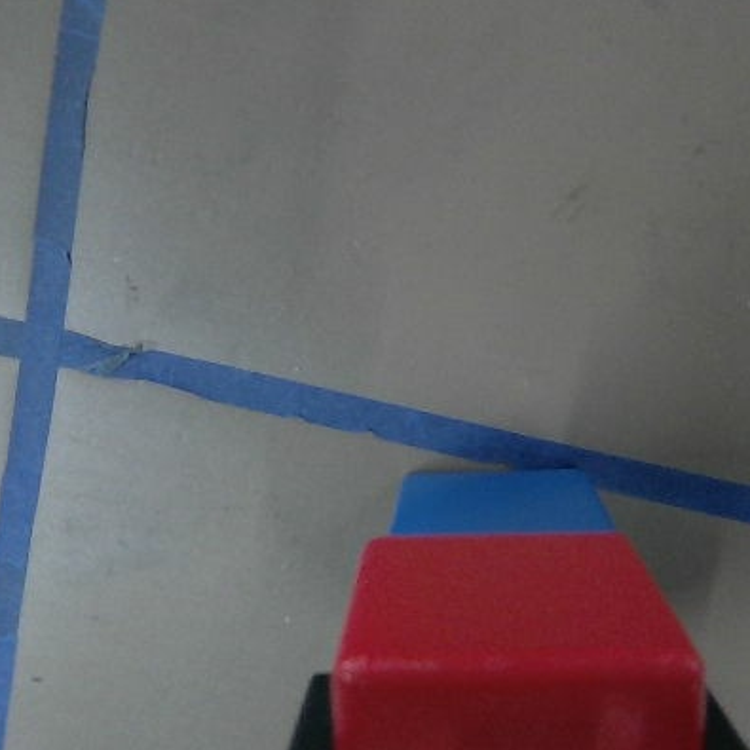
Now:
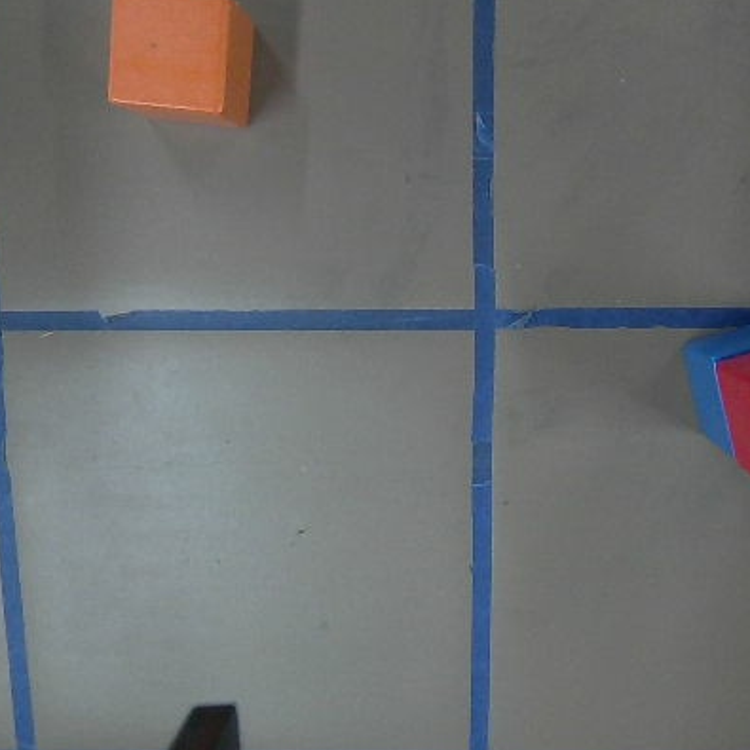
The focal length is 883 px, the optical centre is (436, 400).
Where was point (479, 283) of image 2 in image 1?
[40, 275]
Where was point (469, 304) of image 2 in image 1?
[18, 310]
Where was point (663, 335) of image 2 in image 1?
[370, 449]
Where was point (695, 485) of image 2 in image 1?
hidden
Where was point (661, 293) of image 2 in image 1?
[380, 373]
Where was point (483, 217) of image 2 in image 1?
[64, 149]
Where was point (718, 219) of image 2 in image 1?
[512, 259]
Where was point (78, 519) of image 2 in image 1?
out of view
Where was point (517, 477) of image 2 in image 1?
[65, 639]
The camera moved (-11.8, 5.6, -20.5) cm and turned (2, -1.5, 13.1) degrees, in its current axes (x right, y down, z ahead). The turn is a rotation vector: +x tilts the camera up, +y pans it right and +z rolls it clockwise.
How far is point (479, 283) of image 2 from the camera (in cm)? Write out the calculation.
Same point in image 1: (40, 275)
Lens distortion: small
Without the rotation = (40, 275) rotated by (-2, 1.5, -13.1) degrees = (54, 396)
Disparity in x = 54 - 479 = -425 px
Pixels from centre = 54 - 436 = -382 px
Depth = (focal length * move right - pixels from centre * move ahead) / disparity = (883 * (-11.8) - (-382) * (-20.5)) / (-425) = (-10419.4 - 7831) / (-425) = -18250.4 / (-425) = 42.9 cm
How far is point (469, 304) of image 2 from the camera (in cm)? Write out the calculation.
Same point in image 1: (18, 310)
Lens distortion: small
Without the rotation = (18, 310) rotated by (-2, 1.5, -13.1) degrees = (40, 435)
Disparity in x = 40 - 469 = -429 px
Pixels from centre = 40 - 436 = -396 px
Depth = (focal length * move right - pixels from centre * move ahead) / disparity = (883 * (-11.8) - (-396) * (-20.5)) / (-429) = (-10419.4 - 8118) / (-429) = -18537.4 / (-429) = 43.2 cm
